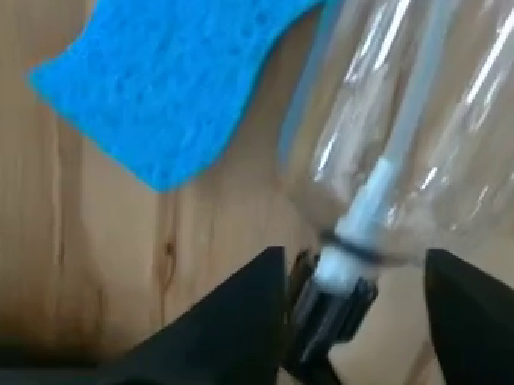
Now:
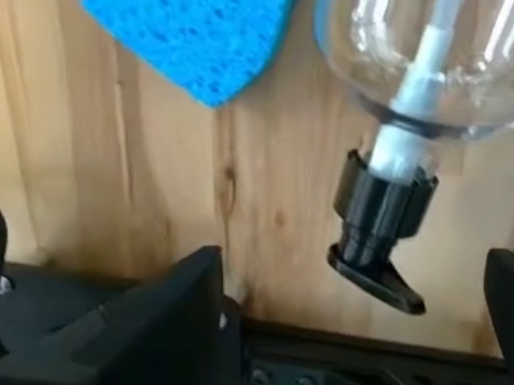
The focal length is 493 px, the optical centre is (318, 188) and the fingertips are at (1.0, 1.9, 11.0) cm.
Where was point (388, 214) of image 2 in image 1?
[330, 323]
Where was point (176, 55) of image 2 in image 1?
[127, 140]
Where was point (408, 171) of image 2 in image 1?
[350, 285]
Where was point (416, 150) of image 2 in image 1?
[359, 269]
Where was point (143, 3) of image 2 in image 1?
[96, 87]
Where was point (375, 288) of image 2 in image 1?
out of view
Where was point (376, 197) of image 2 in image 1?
[319, 307]
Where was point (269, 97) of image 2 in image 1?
[217, 182]
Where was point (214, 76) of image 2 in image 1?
[165, 164]
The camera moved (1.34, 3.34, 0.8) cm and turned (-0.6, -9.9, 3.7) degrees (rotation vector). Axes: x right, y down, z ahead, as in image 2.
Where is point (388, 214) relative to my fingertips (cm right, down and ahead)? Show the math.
In image 1: (330, 323)
Lens distortion: small
Corrected for the turn = (330, 323) rotated by (0.6, 9.9, -3.7) degrees = (425, 316)
Parallax in y = 316 - 214 = 102 px
Pixels from centre = 316 - 188 = 128 px
Depth = (focal length * move down - pixels from centre * move ahead) / parallax = (493 * 3.34 - 128 * 0.8) / 102 = (1646.62 - 102.4) / 102 = 1544.22 / 102 = 15.1 cm
Right of the camera = (x - centre x) * depth / focal length = (388 - 318) * 15.1 / 493 = 2.1 cm
Down from the camera = (y - centre y) * depth / focal length = (214 - 188) * 15.1 / 493 = 0.8 cm
From the fingertips = (right, down, depth) - fingertips = (2.1, 0.8, 15.1) - (1.0, 1.9, 11.0) = (1.1, -1.1, 4.1) cm
Between the fingers? no
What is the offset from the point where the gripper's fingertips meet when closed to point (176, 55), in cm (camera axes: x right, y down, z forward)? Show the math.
In image 1: (127, 140)
Lens distortion: small
Corrected for the turn = (127, 140) rotated by (0.6, 9.9, -3.7) degrees = (217, 146)
Parallax in y = 146 - 55 = 91 px
Pixels from centre = 146 - 188 = -42 px
Depth = (focal length * move down - pixels from centre * move ahead) / parallax = (493 * 3.34 - (-42) * 0.8) / 91 = (1646.62 - (-33.6)) / 91 = 1680.22 / 91 = 18.5 cm
Right of the camera = (x - centre x) * depth / focal length = (176 - 318) * 18.5 / 493 = -5.3 cm
Down from the camera = (y - centre y) * depth / focal length = (55 - 188) * 18.5 / 493 = -5.0 cm
From the fingertips = (right, down, depth) - fingertips = (-5.3, -5.0, 18.5) - (1.0, 1.9, 11.0) = (-6.3, -6.9, 7.5) cm
Between the fingers? no
